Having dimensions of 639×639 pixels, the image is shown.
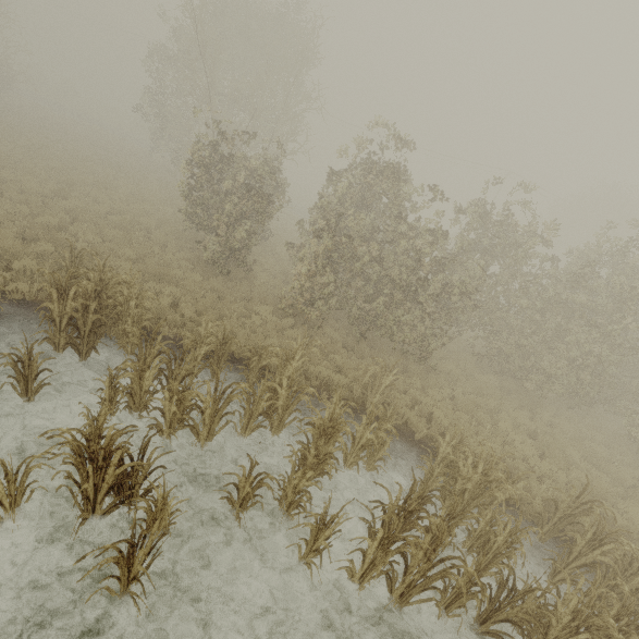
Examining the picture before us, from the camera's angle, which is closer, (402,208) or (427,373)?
(427,373)

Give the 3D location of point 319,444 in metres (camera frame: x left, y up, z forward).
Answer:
(-0.01, -2.16, 6.03)

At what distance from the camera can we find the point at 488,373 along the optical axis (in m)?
13.9

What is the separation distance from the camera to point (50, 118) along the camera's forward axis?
30094mm

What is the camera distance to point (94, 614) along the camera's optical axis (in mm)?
4296

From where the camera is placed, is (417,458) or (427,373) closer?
(417,458)

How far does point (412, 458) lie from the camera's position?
8303 mm

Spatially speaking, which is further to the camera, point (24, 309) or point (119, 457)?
point (24, 309)

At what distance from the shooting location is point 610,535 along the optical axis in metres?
5.78

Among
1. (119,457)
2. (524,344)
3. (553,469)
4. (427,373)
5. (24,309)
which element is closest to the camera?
(119,457)

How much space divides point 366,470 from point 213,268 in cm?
926

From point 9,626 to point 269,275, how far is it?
12.1m

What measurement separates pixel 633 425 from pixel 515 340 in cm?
465

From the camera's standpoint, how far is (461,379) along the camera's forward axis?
12.4m

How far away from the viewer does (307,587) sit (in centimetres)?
530

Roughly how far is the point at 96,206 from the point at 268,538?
1452 cm

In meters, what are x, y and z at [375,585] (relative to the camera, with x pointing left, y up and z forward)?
(-0.90, -4.27, 5.62)

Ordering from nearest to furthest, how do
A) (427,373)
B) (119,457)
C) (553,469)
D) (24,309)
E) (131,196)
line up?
(119,457) → (24,309) → (553,469) → (427,373) → (131,196)

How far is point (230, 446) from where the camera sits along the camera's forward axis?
6.92 meters

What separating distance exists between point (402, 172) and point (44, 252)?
11326 millimetres

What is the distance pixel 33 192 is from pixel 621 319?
21.4m

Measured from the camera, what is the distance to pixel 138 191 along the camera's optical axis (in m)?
19.1

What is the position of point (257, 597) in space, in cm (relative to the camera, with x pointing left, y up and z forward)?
(87, -392, 498)
